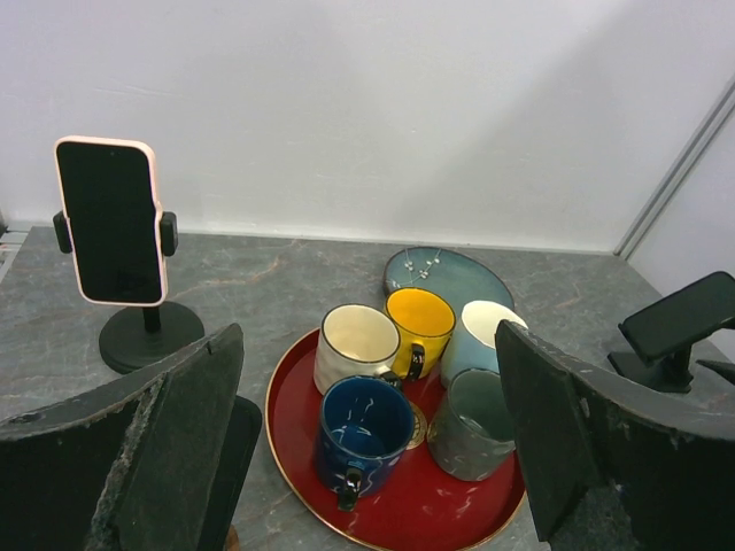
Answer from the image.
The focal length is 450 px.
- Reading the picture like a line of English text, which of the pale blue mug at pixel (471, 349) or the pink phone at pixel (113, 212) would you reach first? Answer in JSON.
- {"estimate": "the pink phone"}
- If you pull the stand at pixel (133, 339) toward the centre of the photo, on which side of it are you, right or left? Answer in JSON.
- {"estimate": "right"}
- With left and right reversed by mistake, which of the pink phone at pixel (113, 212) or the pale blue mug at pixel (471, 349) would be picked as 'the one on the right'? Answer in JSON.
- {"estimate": "the pink phone"}
